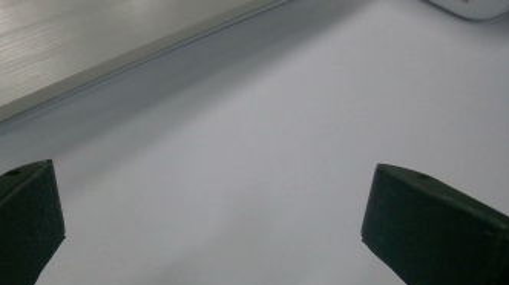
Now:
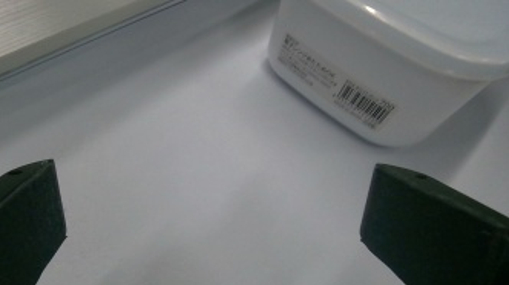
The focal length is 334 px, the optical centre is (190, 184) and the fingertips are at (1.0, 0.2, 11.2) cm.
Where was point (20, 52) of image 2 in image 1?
[67, 81]
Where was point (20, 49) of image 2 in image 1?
[67, 78]
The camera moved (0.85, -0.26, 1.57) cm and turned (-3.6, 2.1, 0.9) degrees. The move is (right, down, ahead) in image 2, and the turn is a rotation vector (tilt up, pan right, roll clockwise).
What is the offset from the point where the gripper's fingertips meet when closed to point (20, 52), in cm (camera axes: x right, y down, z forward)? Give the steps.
In image 1: (67, 81)
Lens distortion: small
With the camera's turn undone = (67, 81) rotated by (3.6, -2.1, -0.9) degrees = (48, 58)
Parallax in x = 48 - 20 = 28 px
Pixels from centre = 48 - 190 = -142 px
Depth = (focal length × move right - pixels from centre × move ahead) / parallax = (334 × 0.85 - (-142) × 1.57) / 28 = (283.9 - (-222.94)) / 28 = 506.84 / 28 = 18.1 cm
Right of the camera = (x - centre x) × depth / focal length = (20 - 190) × 18.1 / 334 = -9.2 cm
Down from the camera = (y - centre y) × depth / focal length = (52 - 184) × 18.1 / 334 = -7.2 cm
Offset = (right, down, depth) - fingertips = (-9.2, -7.2, 18.1) - (1.0, 0.2, 11.2) = (-10.2, -7.4, 6.9) cm
Would closing now pinch that exact spot? no
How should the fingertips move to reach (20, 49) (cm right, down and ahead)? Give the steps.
In image 1: (67, 78)
Lens distortion: small
With the camera's turn undone = (67, 78) rotated by (3.6, -2.1, -0.9) degrees = (48, 55)
Parallax in x = 48 - 20 = 28 px
Pixels from centre = 48 - 190 = -142 px
Depth = (focal length × move right - pixels from centre × move ahead) / parallax = (334 × 0.85 - (-142) × 1.57) / 28 = (283.9 - (-222.94)) / 28 = 506.84 / 28 = 18.1 cm
Right of the camera = (x - centre x) × depth / focal length = (20 - 190) × 18.1 / 334 = -9.2 cm
Down from the camera = (y - centre y) × depth / focal length = (49 - 184) × 18.1 / 334 = -7.3 cm
Offset = (right, down, depth) - fingertips = (-9.2, -7.3, 18.1) - (1.0, 0.2, 11.2) = (-10.2, -7.5, 6.9) cm
Would closing now pinch that exact spot? no
